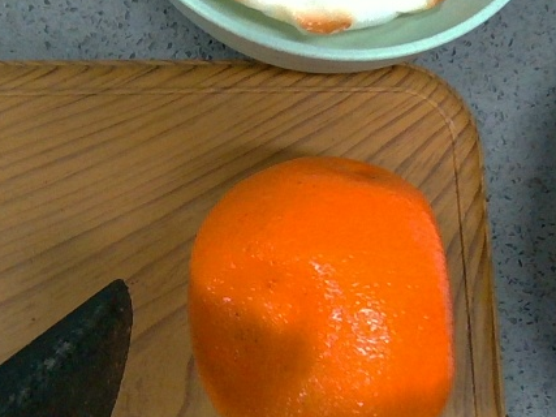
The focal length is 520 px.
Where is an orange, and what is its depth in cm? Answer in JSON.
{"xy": [320, 316], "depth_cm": 9.8}
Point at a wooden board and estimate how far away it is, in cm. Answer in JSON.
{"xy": [41, 183], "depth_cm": 15.7}
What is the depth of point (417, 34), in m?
0.148
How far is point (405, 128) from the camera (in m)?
0.176
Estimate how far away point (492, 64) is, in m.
0.198
